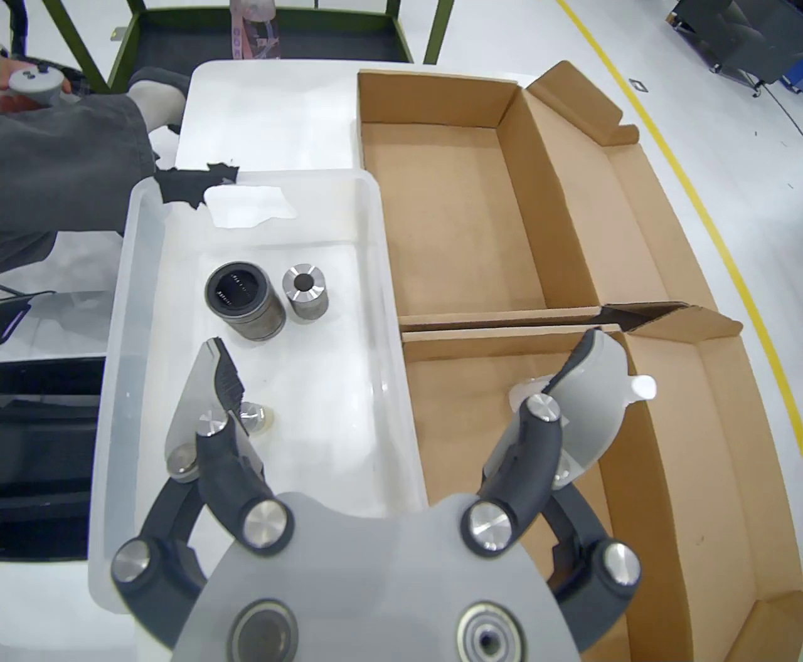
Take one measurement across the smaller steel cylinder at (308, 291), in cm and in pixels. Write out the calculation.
Actual span ~ 3.5 cm
Edge pixels: (288, 300), (325, 284)
Span in the image = sqrt((325 - 288)**2 + (300 - 284)**2) = 40 px
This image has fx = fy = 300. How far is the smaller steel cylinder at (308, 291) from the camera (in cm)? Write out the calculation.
Distance from the camera = focal length * actual span / span in the image = 300 * 3.5 / 40 = 26.2 cm
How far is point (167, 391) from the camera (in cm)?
27.3
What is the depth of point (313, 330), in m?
0.309
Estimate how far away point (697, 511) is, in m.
0.243
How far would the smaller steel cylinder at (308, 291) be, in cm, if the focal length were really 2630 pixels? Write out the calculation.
Distance from the camera = focal length * actual span / span in the image = 2630 * 3.5 / 40 = 230.1 cm
